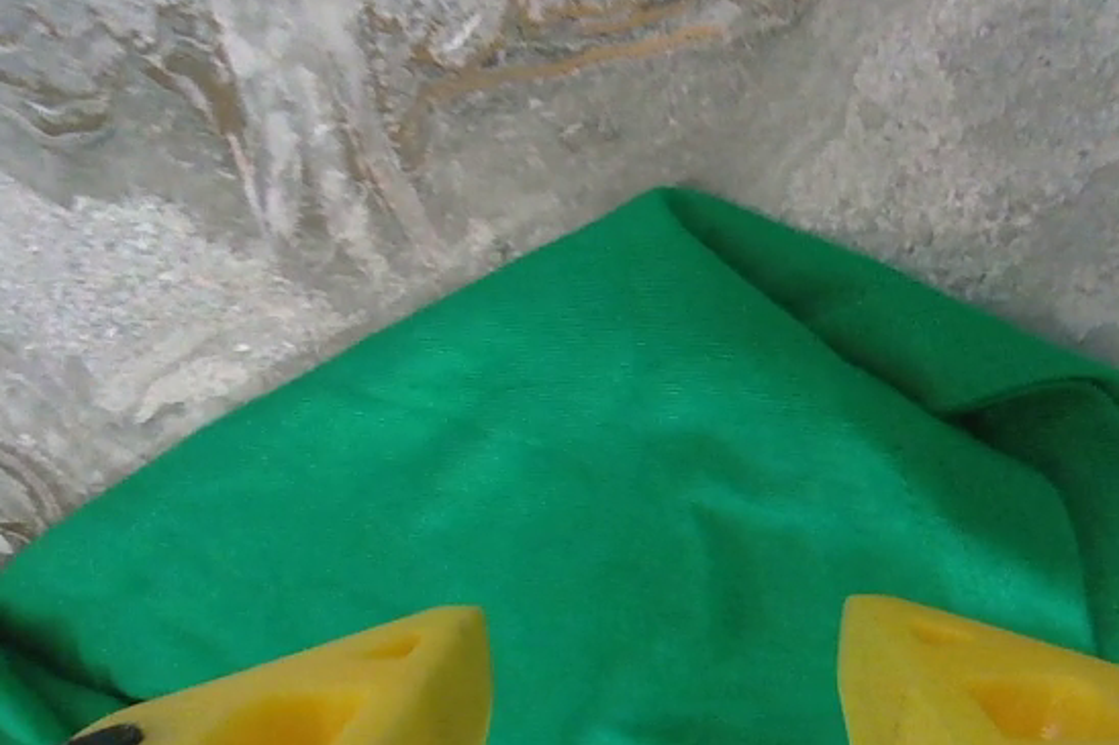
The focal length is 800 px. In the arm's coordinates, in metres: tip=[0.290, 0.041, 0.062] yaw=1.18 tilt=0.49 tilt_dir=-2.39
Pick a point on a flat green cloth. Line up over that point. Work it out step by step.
Flat green cloth: pixel (615, 462)
Going straight down, the gripper lands at: (765, 508)
Gap right in the picture: about -0.028 m
Gap up in the picture: about 0.002 m
Picture right, in the arm's axes = (cos(yaw), sin(yaw)) = (cos(1.18), sin(1.18)) = (0.381, 0.925)
Picture up, in the arm's axes = (-sin(yaw), cos(yaw)) = (-0.925, 0.381)
Move = gap right * picture right + gap up * picture up = -0.028 * (0.381, 0.925) + 0.002 * (-0.925, 0.381) = (-0.013, -0.025) m
Goal = tip + move = (0.290, 0.041) + (-0.013, -0.025) = (0.277, 0.016) m
Length of the move = sqrt((-0.013)^2 + (-0.025)^2) = 0.028 m
Lined up before moving (within 0.02 m)? 0.028 >= 0.02, so no
